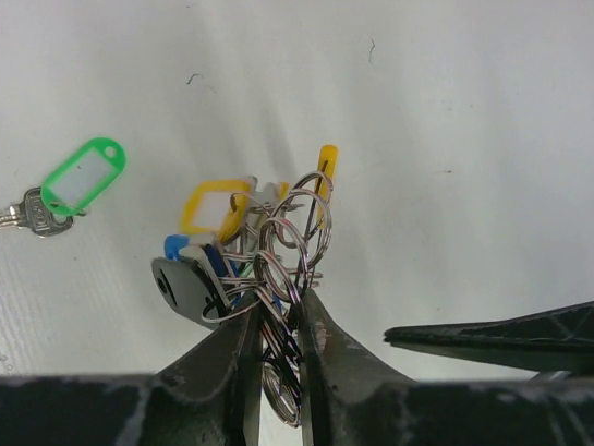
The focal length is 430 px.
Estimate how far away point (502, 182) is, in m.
0.367
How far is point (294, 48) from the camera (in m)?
0.275
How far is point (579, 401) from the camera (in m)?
0.032
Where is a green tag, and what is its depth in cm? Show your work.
Pixel: (87, 172)
Edges: (50, 209), (117, 143)
Apparent size = sqrt((117 - 50)^2 + (209 - 143)^2) = 94 px
True size: about 4.8 cm
Distance = focal length * true size / apparent size = 430 * 4.8 / 94 = 22.0 cm
